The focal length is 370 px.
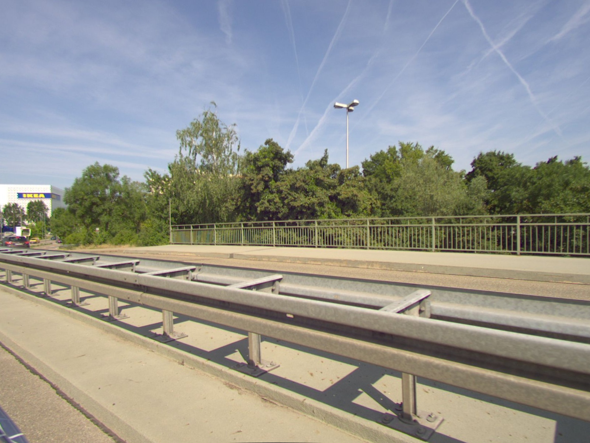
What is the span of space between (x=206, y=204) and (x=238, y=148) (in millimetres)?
3864

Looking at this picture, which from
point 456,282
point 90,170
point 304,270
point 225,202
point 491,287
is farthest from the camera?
point 90,170

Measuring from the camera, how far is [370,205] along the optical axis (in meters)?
20.4

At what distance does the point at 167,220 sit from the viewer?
26.2 m

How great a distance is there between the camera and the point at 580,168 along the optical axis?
3856cm

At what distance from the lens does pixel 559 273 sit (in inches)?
326

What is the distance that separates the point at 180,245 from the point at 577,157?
166ft

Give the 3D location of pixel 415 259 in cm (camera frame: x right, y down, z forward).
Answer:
(352, 108, 1095)

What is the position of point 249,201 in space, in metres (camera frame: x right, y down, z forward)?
(-2.51, -1.05, 19.80)

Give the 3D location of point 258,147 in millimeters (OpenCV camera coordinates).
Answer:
(-1956, -3824, 19411)

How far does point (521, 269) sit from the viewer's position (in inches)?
345

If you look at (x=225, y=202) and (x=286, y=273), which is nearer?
(x=286, y=273)

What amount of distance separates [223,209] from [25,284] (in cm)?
1461

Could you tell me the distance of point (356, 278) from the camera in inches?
358

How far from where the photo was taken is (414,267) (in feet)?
33.7

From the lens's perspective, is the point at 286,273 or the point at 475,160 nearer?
the point at 286,273

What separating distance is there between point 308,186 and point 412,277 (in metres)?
9.50

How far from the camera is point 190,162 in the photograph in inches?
849

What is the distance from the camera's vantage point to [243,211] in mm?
20351

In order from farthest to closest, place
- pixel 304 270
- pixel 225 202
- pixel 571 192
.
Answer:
pixel 571 192 > pixel 225 202 > pixel 304 270

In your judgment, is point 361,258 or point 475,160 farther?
point 475,160

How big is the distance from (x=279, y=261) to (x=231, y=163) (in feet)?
38.6

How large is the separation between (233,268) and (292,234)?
627 centimetres
